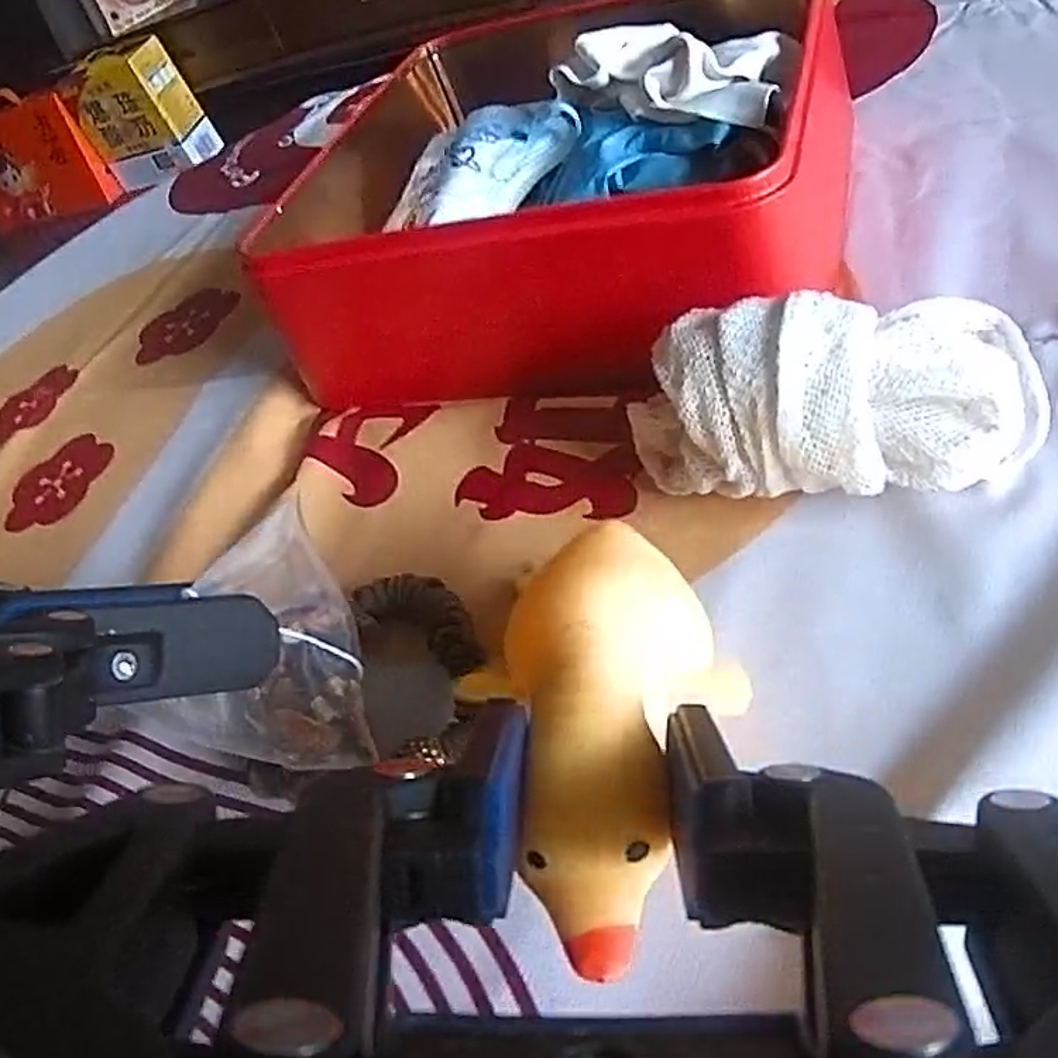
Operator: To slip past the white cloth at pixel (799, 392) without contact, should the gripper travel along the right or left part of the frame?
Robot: left
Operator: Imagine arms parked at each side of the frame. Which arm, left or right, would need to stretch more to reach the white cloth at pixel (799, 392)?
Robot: left
